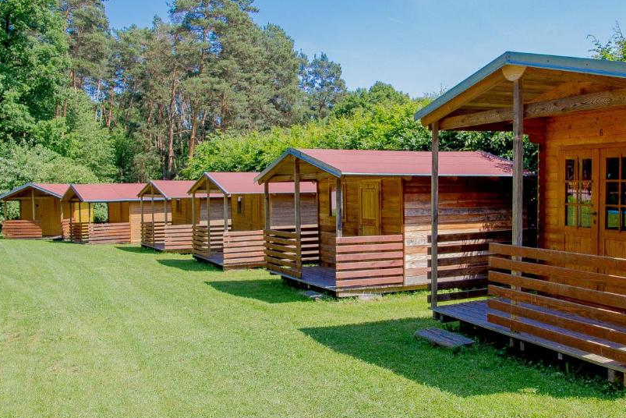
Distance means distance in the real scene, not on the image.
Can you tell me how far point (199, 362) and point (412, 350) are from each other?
2.68 metres

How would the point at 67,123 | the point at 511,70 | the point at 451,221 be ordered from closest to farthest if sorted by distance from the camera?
1. the point at 511,70
2. the point at 451,221
3. the point at 67,123

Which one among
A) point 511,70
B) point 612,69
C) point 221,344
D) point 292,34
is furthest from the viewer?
point 292,34

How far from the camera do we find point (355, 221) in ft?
45.4

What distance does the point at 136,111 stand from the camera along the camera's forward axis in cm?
4895

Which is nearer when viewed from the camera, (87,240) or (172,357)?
(172,357)

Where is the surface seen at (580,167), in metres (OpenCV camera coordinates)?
(4.16, -0.65, 8.79)

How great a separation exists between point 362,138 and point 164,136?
3148 cm

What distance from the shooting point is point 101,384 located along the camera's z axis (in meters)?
6.48

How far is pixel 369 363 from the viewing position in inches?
269

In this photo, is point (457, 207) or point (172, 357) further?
point (457, 207)

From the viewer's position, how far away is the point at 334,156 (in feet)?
40.0

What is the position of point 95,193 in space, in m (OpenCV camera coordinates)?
(-10.37, -0.75, 28.09)

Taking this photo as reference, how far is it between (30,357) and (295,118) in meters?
42.1

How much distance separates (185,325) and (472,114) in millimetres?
5494

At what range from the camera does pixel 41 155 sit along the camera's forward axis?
36107 millimetres

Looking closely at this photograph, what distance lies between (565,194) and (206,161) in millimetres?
27253

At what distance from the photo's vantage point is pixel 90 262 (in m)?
19.2

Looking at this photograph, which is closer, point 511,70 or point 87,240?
point 511,70

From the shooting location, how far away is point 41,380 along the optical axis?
21.9ft

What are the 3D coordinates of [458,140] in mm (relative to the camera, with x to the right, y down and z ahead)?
(4220, -1982, 16611)

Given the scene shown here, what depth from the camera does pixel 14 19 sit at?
121 ft

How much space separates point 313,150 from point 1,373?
7.54 metres
